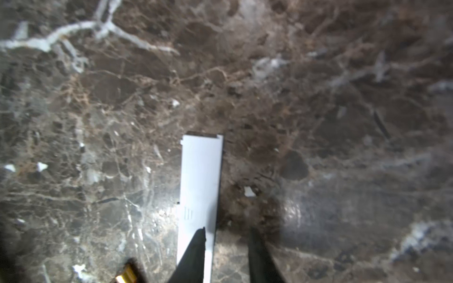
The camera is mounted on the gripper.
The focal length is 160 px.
left/right shift for the thin white plastic battery cover located at (199, 176):
left 0.6 inches
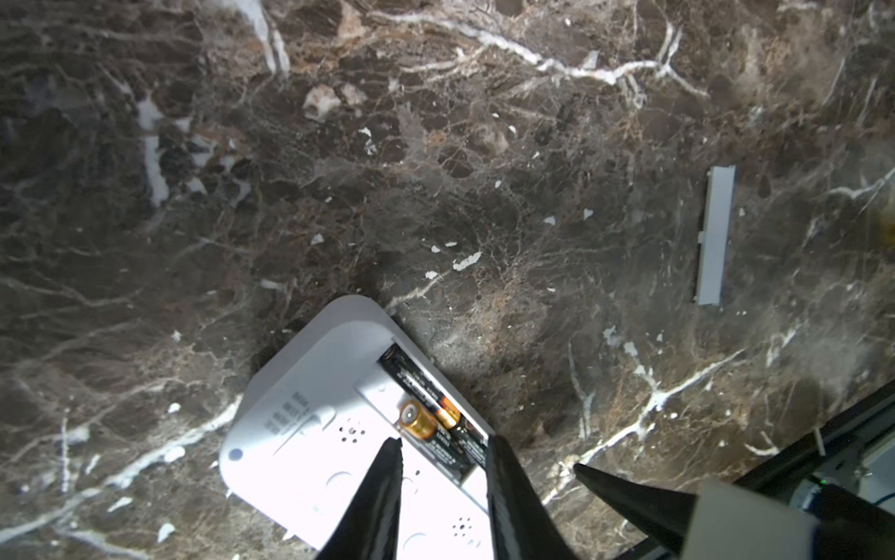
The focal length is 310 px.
left/right shift for the alarm located at (290, 437):
left 2.1 inches
